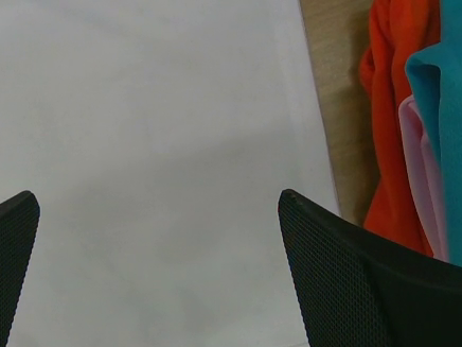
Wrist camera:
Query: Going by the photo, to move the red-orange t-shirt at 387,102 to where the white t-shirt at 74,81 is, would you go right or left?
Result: Left
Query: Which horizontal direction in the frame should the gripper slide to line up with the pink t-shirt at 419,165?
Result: Right
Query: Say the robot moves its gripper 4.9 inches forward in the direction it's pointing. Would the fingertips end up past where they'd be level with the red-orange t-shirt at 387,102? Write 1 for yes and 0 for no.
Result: 1
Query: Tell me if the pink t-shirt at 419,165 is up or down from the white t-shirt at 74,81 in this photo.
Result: Down
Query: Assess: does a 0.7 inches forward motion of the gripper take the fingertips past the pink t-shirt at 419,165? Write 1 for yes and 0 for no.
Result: 0
